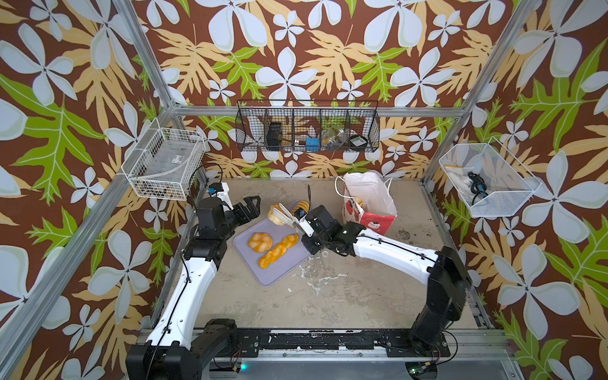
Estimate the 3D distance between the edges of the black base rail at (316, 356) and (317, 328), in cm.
7.9
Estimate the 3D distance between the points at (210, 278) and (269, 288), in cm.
38.9
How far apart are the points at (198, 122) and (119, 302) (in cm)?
73.5
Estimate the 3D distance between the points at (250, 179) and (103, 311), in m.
0.815
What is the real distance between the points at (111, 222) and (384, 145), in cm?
109.4
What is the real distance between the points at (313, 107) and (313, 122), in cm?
5.8
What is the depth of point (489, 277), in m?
0.837
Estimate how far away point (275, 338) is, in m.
0.767
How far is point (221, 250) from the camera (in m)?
0.566
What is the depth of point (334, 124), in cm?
99.1
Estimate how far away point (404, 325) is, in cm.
80.4
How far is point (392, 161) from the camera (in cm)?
119.5
